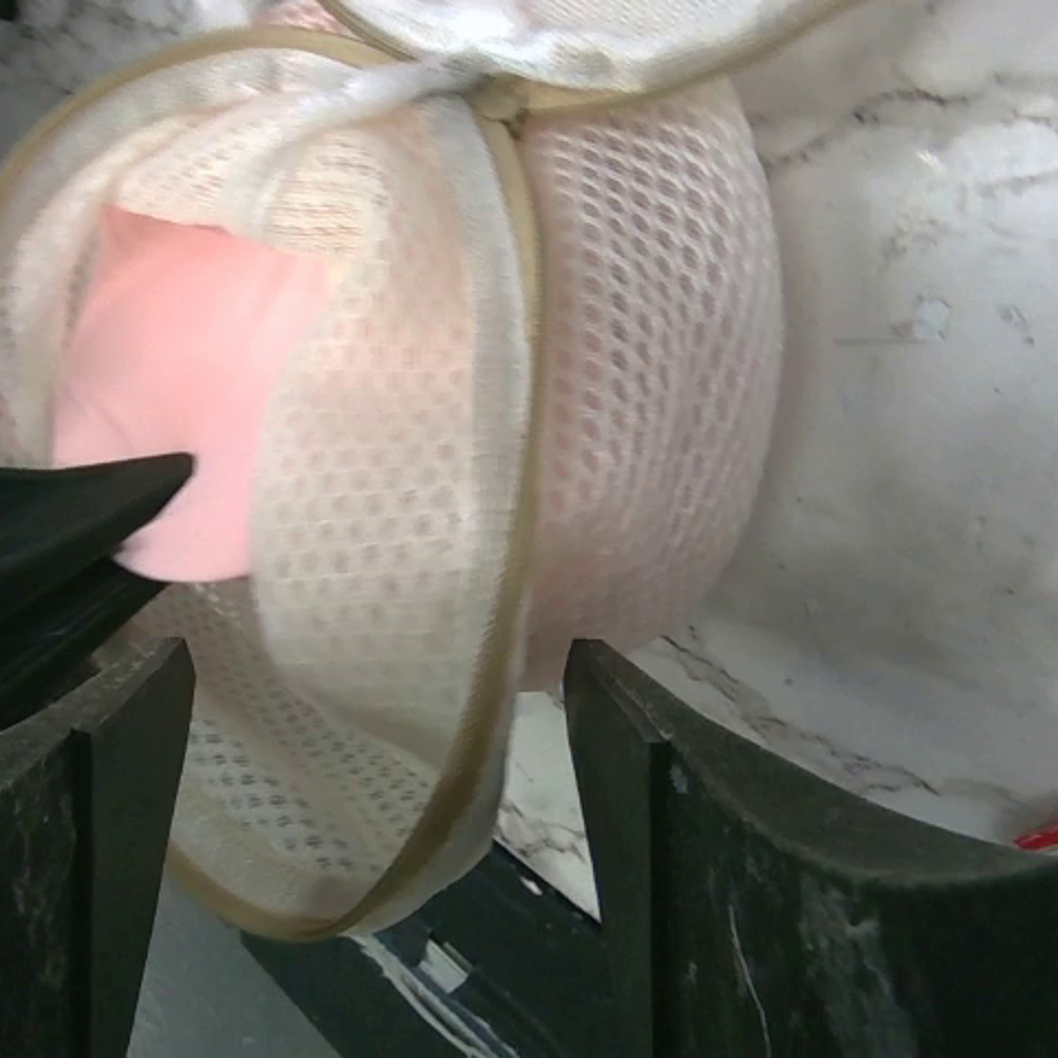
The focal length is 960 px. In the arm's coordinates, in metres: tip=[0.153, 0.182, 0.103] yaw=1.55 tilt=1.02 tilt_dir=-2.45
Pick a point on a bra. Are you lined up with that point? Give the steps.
Bra: pixel (181, 353)
Spot straight below the gripper: (373, 653)
Error right in the picture ≈ -0.064 m
Error up in the picture ≈ 0.047 m
Picture right, in the arm's axes = (cos(yaw), sin(yaw)) = (cos(1.55), sin(1.55)) = (0.021, 1.000)
Picture up, in the arm's axes = (-sin(yaw), cos(yaw)) = (-1.000, 0.021)
Move = error right × picture right + error up × picture up = -0.064 × (0.021, 1.000) + 0.047 × (-1.000, 0.021) = (-0.048, -0.063) m
Goal = tip + move = (0.153, 0.182) + (-0.048, -0.063) = (0.105, 0.119) m
Distance to move = √((-0.048)² + (-0.063)²) = 0.079 m
Lined up (within 0.02 m)? 0.079 ≥ 0.02, so no
